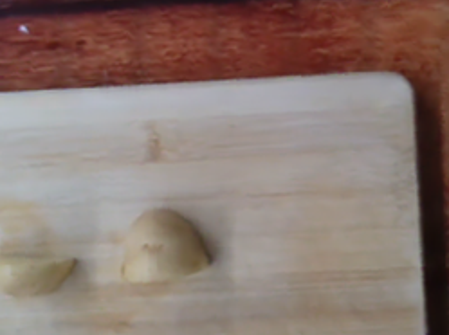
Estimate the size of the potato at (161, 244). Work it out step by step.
True size ≈ 3.9 cm
Edge pixels: (123, 244), (204, 244)
Apparent size = 204 - 123 = 81 px
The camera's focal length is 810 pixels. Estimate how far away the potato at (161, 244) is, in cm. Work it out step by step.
Distance = focal length · true size / apparent size = 810 · 3.9 / 81 = 39.0 cm
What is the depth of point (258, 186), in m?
0.40
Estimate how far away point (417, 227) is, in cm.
40.2
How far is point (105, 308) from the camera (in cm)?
40.7
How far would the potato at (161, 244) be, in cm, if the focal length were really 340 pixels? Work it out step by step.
Distance = focal length · true size / apparent size = 340 · 3.9 / 81 = 16.4 cm
